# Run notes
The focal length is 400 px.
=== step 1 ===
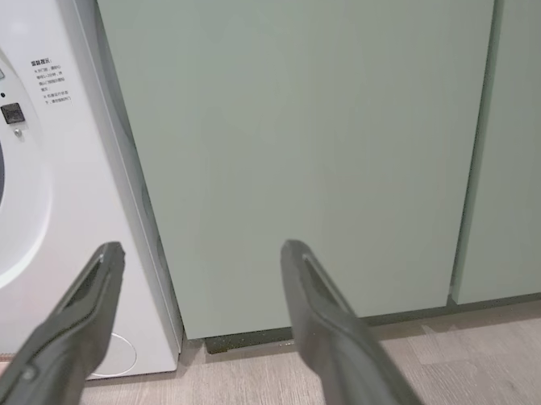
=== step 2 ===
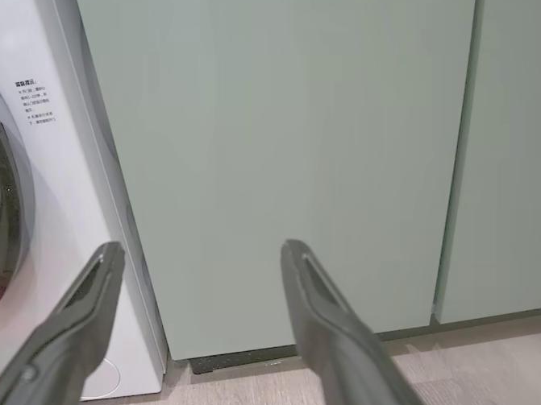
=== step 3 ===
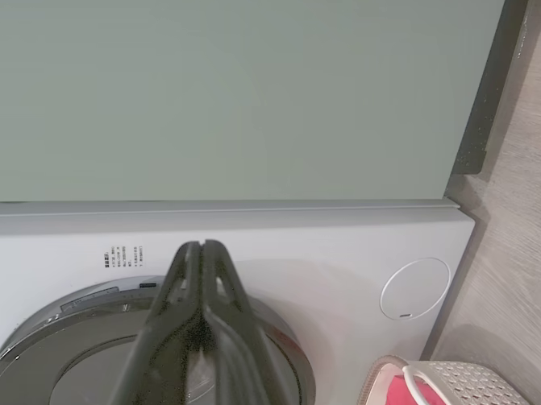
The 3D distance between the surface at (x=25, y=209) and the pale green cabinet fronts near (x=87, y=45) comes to 210 mm.
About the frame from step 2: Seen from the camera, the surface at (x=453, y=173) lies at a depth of 571 mm.
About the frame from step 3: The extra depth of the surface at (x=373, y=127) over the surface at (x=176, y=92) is 90 mm.
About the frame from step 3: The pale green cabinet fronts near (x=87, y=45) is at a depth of 390 mm.
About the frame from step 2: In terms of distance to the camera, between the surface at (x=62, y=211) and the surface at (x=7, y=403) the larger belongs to the surface at (x=62, y=211).
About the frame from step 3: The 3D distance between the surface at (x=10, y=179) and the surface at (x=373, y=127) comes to 442 mm.
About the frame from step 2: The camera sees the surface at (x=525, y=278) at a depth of 675 mm.
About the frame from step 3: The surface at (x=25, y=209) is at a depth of 440 mm.
